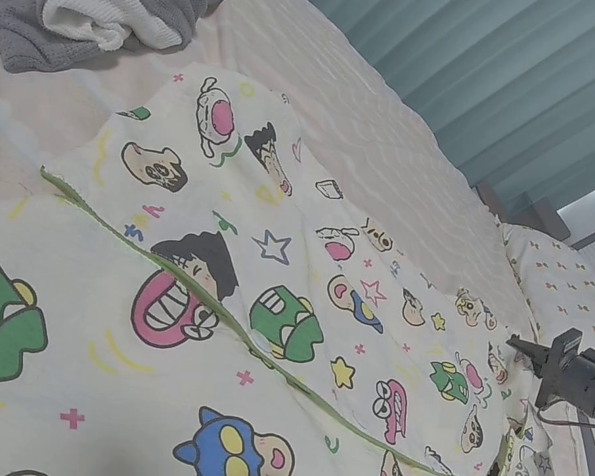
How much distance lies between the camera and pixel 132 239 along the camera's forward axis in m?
0.171

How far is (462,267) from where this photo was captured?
0.534 meters

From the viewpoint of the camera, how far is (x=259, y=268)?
0.211 metres

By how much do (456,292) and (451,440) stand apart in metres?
0.245

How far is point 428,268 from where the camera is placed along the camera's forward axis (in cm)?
42.2

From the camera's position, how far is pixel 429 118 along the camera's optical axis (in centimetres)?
142.7

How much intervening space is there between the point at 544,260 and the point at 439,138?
75.8 centimetres

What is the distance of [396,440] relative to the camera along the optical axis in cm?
20.3

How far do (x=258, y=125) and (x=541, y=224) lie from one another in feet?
4.969

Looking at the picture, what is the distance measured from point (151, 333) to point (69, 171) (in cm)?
9.8

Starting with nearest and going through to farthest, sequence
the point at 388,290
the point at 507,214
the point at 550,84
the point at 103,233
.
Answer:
the point at 103,233 → the point at 388,290 → the point at 550,84 → the point at 507,214

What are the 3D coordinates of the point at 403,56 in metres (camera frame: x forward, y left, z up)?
(1.301, -0.394, 0.753)

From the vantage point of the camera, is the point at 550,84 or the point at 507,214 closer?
the point at 550,84

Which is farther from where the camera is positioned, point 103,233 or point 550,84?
point 550,84

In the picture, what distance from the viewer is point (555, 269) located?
93.0 centimetres

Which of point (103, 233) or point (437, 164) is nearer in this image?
point (103, 233)

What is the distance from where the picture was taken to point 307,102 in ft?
1.530

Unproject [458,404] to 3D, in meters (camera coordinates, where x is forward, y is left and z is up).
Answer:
(0.270, -0.150, -0.154)

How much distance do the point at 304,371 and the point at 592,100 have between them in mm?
1727

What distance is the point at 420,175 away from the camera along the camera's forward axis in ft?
2.244

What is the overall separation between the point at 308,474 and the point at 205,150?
21.3 centimetres

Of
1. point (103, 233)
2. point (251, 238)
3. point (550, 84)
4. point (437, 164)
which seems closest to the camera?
point (103, 233)

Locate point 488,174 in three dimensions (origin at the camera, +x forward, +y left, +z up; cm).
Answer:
(150.9, -90.8, 34.7)
